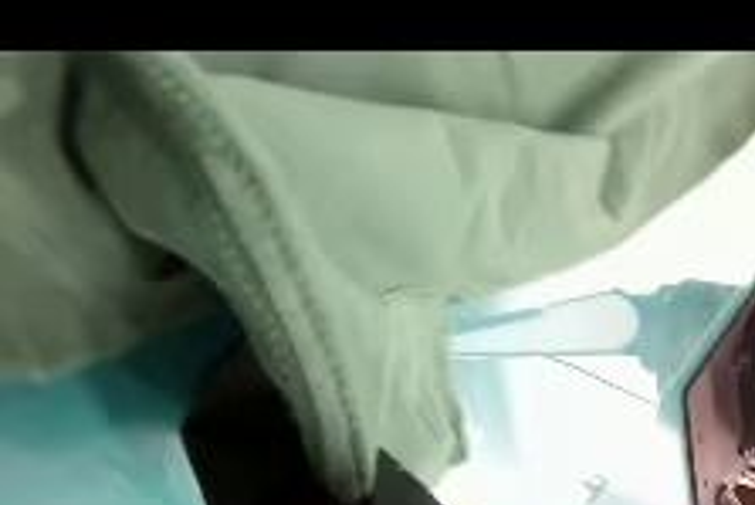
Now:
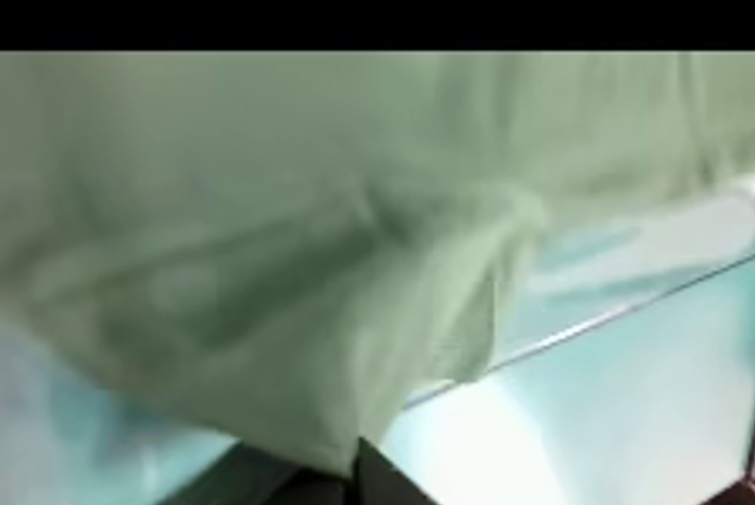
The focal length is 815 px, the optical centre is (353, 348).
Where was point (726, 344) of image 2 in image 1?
[665, 480]
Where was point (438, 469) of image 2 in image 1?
out of view
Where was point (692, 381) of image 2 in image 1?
out of view
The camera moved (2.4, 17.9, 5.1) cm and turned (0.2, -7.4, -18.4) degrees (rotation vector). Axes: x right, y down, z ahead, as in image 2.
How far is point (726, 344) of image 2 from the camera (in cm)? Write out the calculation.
In image 1: (665, 480)
Lens distortion: small
Corrected for the turn = (665, 480) rotated by (-0.2, 7.4, 18.4) degrees = (728, 605)
Disparity in y = 605 - 344 = 261 px
Pixels from centre = 605 - 348 = 257 px
Depth = (focal length * move down - pixels from centre * move ahead) / disparity = (815 * 17.9 - 257 * 5.1) / 261 = (14588.5 - 1310.7) / 261 = 13277.8 / 261 = 50.9 cm
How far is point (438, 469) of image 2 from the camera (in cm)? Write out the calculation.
In image 1: out of view, so can't triangulate
Depth: about 40.3 cm
